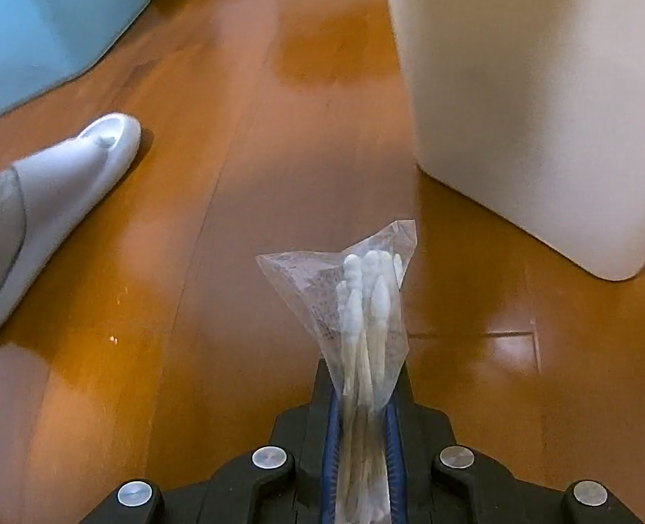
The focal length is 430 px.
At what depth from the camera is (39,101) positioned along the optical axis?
25.38 inches

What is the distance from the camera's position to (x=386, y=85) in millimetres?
397

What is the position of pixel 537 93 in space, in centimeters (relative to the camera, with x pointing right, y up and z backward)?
(9.3, 7.6, -16.2)

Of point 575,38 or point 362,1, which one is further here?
point 362,1

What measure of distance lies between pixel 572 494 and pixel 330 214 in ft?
0.912

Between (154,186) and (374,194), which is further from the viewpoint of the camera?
(154,186)

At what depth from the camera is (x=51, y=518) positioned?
23.6cm

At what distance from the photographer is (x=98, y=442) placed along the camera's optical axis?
10.35 inches

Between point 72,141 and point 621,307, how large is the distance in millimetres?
526

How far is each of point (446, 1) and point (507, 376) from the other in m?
0.204

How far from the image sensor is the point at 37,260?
0.375 meters

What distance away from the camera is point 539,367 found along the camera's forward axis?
0.223m

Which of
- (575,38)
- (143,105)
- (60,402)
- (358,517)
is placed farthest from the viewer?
(143,105)

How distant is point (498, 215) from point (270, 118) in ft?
0.816

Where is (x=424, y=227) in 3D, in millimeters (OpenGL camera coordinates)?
(72, 25, -296)

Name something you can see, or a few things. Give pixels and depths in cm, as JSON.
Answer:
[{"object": "bin", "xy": [567, 68], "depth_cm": 13.6}, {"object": "white slipper", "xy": [43, 207], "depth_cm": 37.3}]

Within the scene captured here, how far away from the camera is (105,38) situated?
659 mm

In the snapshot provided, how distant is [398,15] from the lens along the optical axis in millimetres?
194
